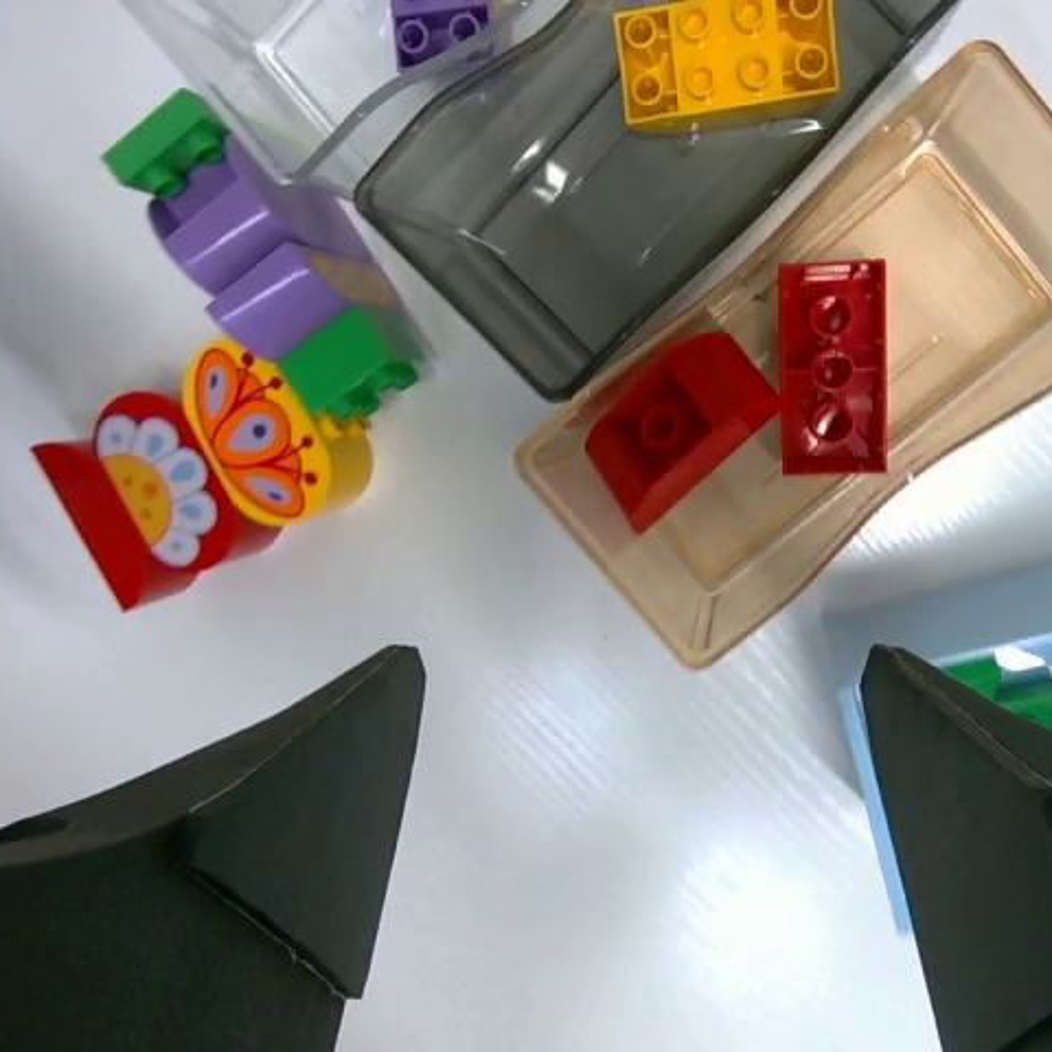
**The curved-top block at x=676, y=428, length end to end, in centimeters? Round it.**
Somewhere around 6 centimeters.

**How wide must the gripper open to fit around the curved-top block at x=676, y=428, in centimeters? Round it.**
Roughly 4 centimeters.

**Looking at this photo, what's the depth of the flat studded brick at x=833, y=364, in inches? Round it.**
Roughly 10 inches from the viewpoint.

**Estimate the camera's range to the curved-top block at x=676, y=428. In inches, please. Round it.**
That's 10 inches.

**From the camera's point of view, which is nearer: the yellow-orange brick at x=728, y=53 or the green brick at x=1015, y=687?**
The yellow-orange brick is nearer the lens.

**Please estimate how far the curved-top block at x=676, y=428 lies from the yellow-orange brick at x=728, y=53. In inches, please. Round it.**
The distance is about 4 inches.

